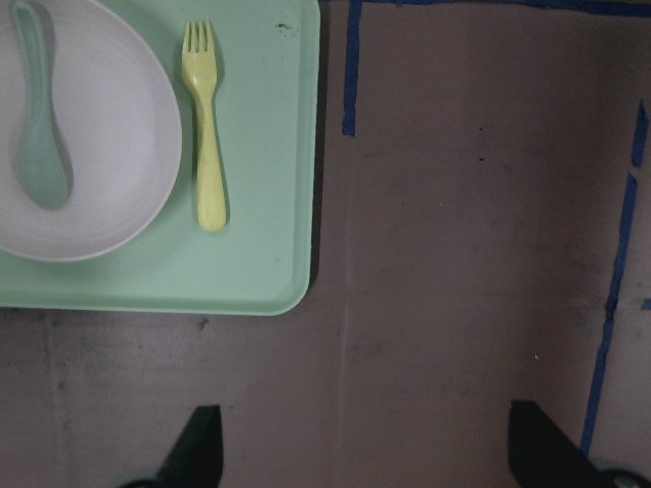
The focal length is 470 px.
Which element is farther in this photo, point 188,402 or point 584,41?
point 188,402

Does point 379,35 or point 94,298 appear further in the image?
point 94,298

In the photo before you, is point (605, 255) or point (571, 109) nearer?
point (571, 109)

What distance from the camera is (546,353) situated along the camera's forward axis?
0.419 metres

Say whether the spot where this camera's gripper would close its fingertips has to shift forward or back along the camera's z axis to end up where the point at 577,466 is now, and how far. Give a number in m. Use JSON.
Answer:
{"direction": "back", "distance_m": 0.049}

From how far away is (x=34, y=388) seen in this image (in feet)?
1.339

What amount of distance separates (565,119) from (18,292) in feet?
1.536

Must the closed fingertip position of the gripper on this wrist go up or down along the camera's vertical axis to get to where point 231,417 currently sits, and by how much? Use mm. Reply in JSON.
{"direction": "down", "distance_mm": 98}

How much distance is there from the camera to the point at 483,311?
1.340 feet

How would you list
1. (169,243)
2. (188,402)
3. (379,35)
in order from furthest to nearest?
1. (188,402)
2. (169,243)
3. (379,35)

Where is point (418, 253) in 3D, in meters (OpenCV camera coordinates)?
(0.073, 0.011, 0.395)

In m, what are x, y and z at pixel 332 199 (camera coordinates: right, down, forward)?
(0.000, -0.033, 0.383)

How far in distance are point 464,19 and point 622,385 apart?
35.1 centimetres

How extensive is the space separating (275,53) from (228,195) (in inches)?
4.56

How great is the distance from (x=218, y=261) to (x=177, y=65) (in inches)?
6.14

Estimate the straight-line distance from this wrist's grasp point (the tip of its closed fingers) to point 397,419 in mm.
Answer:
291

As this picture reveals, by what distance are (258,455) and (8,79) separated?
1.224 ft

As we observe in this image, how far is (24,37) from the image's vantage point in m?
0.342

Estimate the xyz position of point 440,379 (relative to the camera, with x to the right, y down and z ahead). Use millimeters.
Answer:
(98, 124, 421)

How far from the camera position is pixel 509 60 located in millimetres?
366

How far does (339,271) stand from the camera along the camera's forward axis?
0.396m

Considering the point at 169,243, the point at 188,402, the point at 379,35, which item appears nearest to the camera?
the point at 379,35

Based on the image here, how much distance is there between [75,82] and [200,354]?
0.238 metres

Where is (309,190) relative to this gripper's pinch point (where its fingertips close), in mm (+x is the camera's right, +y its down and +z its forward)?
(-28, -100, 216)

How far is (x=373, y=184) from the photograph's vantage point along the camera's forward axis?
0.382m

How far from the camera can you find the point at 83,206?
14.77 inches

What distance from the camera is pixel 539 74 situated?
0.369 meters
